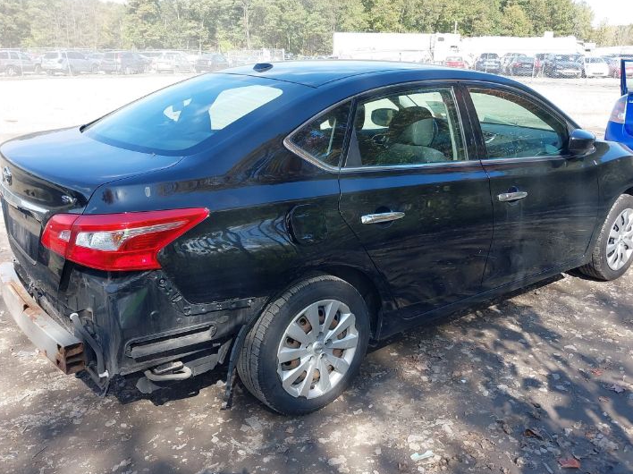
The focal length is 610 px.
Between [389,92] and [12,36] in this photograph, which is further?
[12,36]

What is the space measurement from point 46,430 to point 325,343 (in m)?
1.48

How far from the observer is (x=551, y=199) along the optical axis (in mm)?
4123

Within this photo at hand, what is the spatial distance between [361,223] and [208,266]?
0.86 m

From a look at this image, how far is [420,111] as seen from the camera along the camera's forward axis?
3.63m

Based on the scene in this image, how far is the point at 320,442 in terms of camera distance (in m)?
3.02

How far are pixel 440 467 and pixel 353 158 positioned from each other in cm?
157

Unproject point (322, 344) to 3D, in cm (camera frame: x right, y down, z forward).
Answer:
(3, 56, 316)

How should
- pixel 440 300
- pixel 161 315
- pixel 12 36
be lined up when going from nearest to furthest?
pixel 161 315 < pixel 440 300 < pixel 12 36

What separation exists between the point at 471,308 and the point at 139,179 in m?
2.83

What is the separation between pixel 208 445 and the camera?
9.78 feet

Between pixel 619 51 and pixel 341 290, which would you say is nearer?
pixel 341 290

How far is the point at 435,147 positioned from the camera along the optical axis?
140 inches

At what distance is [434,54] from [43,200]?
42976mm

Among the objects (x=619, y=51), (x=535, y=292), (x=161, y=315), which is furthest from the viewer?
(x=619, y=51)

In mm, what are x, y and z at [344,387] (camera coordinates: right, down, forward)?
(156, 835, 3358)

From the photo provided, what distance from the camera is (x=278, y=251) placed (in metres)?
2.85

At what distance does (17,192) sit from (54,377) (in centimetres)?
119

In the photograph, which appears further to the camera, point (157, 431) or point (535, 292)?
point (535, 292)

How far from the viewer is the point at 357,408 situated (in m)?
3.30

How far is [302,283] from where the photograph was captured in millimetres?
2987

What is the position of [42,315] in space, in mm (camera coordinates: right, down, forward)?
(-1337, 382, 2982)

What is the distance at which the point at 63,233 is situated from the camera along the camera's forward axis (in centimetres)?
260
